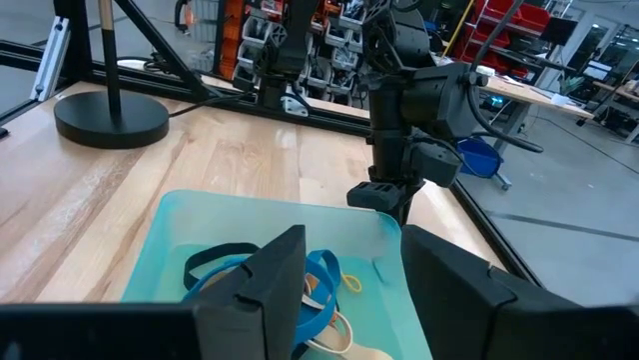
Q: In a straight line, how far is the shallow translucent teal plastic bin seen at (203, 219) from the fingertips?
A: 27.2 cm
